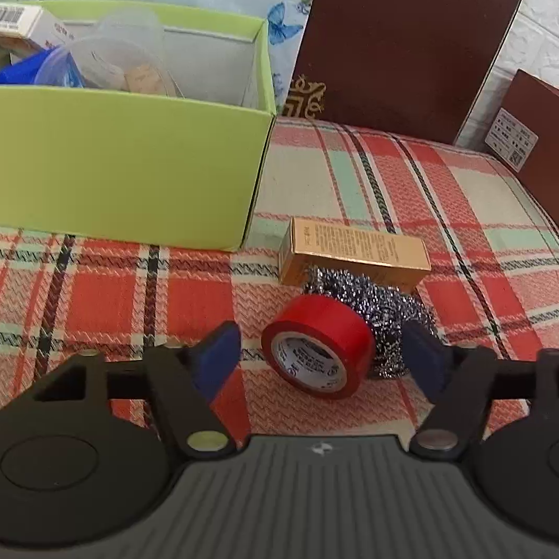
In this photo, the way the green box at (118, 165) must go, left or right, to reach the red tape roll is right.
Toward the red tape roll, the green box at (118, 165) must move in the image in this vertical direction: down.
